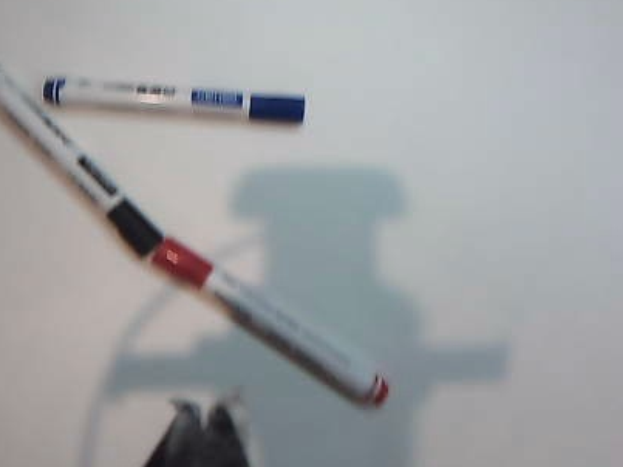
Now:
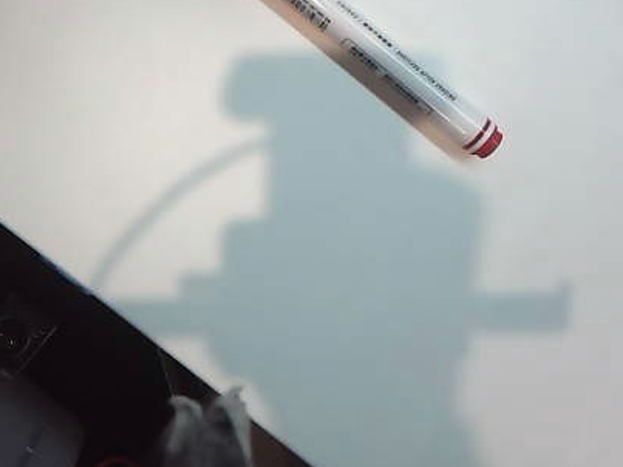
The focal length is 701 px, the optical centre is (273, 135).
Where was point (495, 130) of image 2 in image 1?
[382, 383]
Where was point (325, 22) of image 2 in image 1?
[248, 315]
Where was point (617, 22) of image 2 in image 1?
[463, 287]
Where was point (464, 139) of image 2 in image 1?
[362, 393]
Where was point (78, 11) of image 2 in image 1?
[62, 325]
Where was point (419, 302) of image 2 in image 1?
out of view
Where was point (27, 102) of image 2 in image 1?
[25, 402]
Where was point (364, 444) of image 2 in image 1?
out of view
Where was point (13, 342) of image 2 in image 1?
out of view
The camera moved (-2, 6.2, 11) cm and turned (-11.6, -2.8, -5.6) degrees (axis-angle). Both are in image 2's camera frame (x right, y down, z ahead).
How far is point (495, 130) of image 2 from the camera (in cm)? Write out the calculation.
Same point in image 1: (382, 383)
Lens distortion: small
With the camera's turn undone = (382, 383) rotated by (11.6, 2.8, 5.6) degrees = (394, 244)
Parallax in y = 244 - 130 = 114 px
Pixels from centre = 244 - 135 = 109 px
Depth = (focal length · move down - pixels from centre · move ahead) / parallax = (701 · 6.2 - 109 · 11) / 114 = (4346.2 - 1199) / 114 = 3147.2 / 114 = 27.6 cm
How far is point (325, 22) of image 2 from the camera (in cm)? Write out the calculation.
Same point in image 1: (248, 315)
Lens distortion: small
With the camera's turn undone = (248, 315) rotated by (11.6, 2.8, 5.6) degrees = (272, 168)
Parallax in y = 168 - 22 = 146 px
Pixels from centre = 168 - 135 = 33 px
Depth = (focal length · move down - pixels from centre · move ahead) / parallax = (701 · 6.2 - 33 · 11) / 146 = (4346.2 - 363) / 146 = 3983.2 / 146 = 27.3 cm
